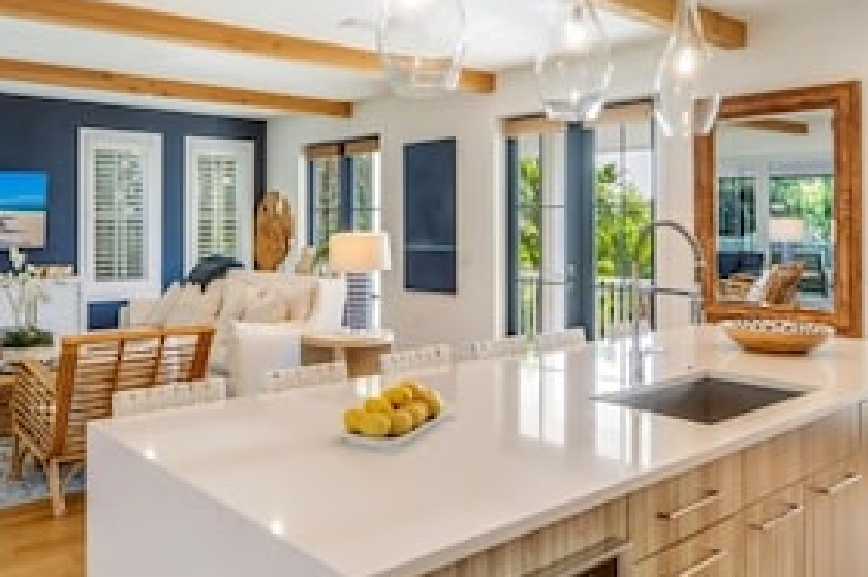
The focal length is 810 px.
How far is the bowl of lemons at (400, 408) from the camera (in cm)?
188.8
